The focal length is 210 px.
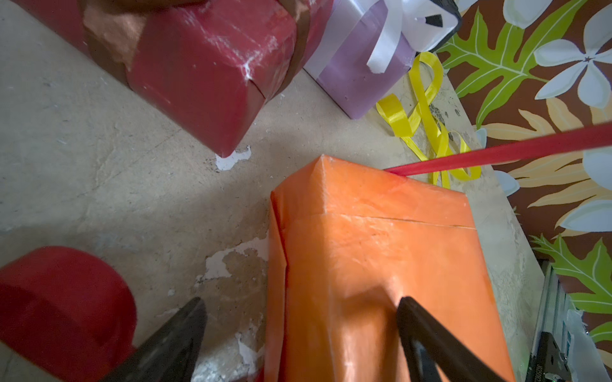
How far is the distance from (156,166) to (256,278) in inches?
3.68

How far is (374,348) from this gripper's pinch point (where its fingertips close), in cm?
3.1

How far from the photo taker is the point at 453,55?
52.4 centimetres

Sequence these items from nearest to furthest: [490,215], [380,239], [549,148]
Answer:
[549,148], [380,239], [490,215]

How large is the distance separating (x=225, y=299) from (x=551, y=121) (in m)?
0.652

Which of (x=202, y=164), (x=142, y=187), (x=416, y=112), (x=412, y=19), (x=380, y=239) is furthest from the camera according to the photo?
(x=416, y=112)

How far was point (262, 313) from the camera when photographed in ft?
0.469

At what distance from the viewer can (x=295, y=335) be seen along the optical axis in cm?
9.9

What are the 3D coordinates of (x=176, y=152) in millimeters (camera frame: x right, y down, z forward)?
(-86, -23, 144)

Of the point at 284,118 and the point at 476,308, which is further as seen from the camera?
the point at 284,118

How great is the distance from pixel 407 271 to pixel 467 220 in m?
0.081

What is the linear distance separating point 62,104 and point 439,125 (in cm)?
44.3

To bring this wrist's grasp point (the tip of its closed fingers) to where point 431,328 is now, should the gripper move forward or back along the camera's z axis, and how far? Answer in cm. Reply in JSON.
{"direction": "back", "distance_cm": 2.1}

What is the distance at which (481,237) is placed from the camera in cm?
34.4

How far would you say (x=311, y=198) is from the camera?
103 mm

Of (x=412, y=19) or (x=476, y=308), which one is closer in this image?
(x=476, y=308)

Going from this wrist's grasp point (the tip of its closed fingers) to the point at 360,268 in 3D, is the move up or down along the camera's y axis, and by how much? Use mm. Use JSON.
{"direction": "up", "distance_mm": 18}

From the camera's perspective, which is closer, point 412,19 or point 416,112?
point 412,19

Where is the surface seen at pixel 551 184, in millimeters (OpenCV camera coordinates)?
(525, -9, 454)

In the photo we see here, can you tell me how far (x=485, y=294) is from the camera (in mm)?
138

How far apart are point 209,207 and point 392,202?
0.381 ft

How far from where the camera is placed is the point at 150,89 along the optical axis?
125 mm

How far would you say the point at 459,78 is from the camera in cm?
52.8

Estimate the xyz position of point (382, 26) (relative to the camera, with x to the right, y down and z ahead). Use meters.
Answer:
(0.065, -0.127, 0.179)

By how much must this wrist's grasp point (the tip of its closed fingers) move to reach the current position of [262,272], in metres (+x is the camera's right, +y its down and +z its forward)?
(-0.030, 0.004, 0.056)

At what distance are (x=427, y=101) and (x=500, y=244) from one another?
26.8cm

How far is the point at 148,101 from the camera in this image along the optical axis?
139mm
